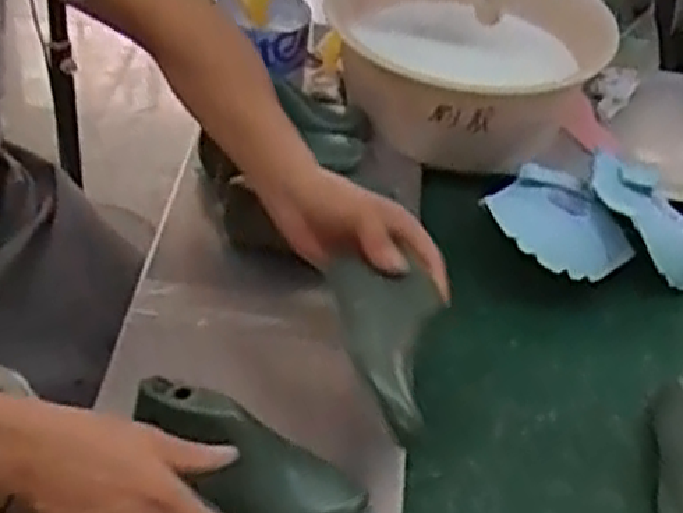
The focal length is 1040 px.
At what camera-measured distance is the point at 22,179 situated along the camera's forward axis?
1.055m

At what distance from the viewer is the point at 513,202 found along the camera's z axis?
98.2 cm

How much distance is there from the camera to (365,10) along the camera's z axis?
1195mm

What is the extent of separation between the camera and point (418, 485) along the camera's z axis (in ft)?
2.615

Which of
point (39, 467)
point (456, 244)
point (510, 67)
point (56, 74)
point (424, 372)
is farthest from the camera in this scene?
point (56, 74)

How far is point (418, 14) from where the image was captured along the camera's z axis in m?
1.121

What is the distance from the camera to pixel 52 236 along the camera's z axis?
3.297 ft

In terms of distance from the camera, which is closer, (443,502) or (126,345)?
(443,502)

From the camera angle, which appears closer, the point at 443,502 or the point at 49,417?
the point at 49,417

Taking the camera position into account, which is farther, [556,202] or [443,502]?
[556,202]

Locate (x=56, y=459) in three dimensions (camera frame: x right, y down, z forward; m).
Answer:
(-0.175, 0.124, 0.632)

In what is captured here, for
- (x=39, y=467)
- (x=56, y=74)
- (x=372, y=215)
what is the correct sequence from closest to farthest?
(x=39, y=467), (x=372, y=215), (x=56, y=74)

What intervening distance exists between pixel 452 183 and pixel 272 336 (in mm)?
279

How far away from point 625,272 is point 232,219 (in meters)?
0.377

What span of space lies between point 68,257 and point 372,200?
37.3 cm

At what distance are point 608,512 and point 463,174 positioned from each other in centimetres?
38.7

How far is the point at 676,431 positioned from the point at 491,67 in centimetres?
47.0

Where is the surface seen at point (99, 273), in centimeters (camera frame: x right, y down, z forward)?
(-23.9, 1.7, 102.0)

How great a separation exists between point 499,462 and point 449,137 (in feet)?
1.155

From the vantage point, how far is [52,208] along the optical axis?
3.345 ft

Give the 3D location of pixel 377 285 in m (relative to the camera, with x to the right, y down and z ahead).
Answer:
(0.027, 0.022, 0.786)

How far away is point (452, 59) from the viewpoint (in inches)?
44.02

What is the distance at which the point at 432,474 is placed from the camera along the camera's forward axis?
2.653 ft
